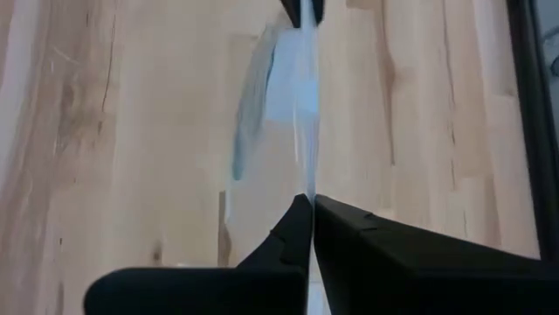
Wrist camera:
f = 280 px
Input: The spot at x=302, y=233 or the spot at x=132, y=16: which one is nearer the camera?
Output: the spot at x=302, y=233
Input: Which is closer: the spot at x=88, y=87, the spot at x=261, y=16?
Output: the spot at x=88, y=87
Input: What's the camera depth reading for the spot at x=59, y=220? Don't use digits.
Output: nine inches
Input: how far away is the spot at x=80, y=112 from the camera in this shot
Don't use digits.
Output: nine inches
